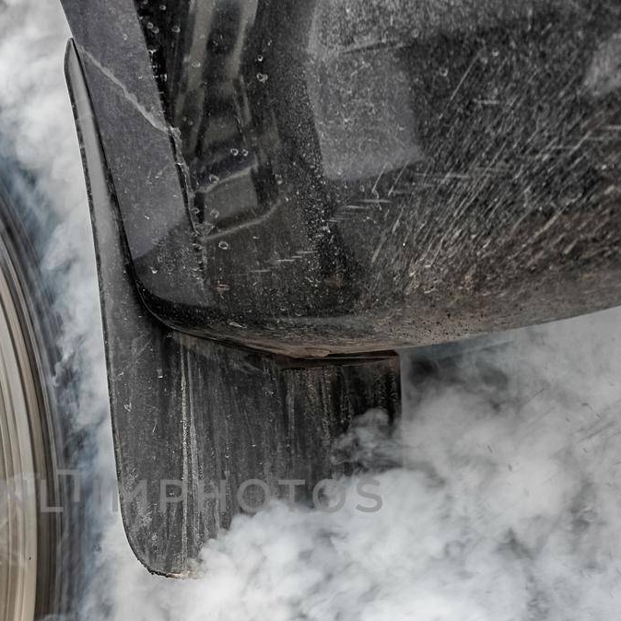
the black rubber mud flap range from camera: 110.4 centimetres
depth excess of the point at (x=489, y=437) over the point at (x=423, y=289): 20.4 centimetres
the point at (x=304, y=167) distance from viewpoint: 96.7 centimetres
the point at (x=306, y=278) z distance from camera: 99.0 centimetres
